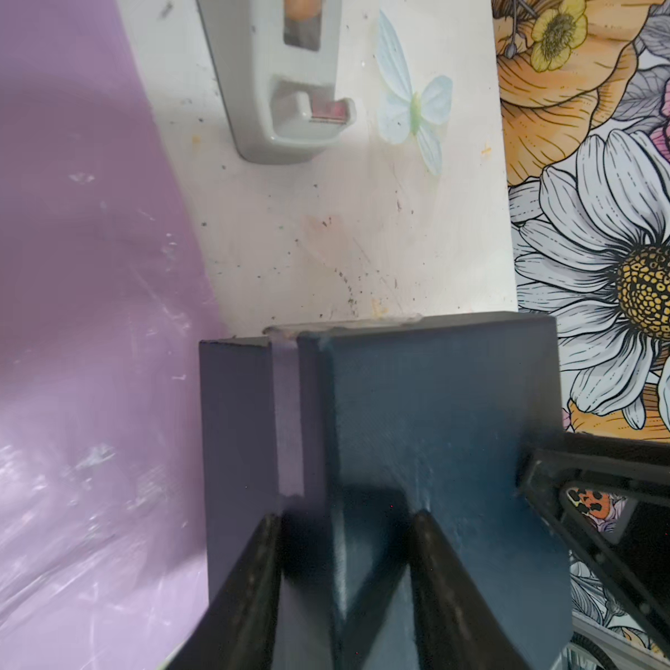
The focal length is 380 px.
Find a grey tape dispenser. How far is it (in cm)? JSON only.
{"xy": [285, 81], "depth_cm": 17.5}
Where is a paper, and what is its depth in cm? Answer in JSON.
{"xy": [0, 289], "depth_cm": 12.9}
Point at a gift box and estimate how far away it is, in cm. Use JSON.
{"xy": [434, 405], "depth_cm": 10.3}
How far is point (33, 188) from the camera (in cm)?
13.5
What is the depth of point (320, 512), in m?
0.079
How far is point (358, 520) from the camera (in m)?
0.082
